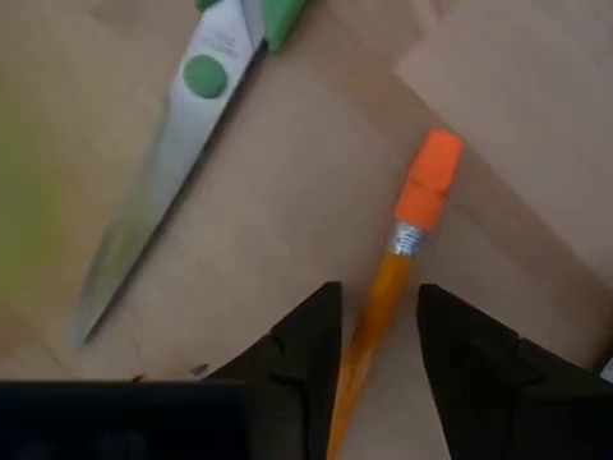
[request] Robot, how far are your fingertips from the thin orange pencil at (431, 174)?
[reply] 3.6 cm.
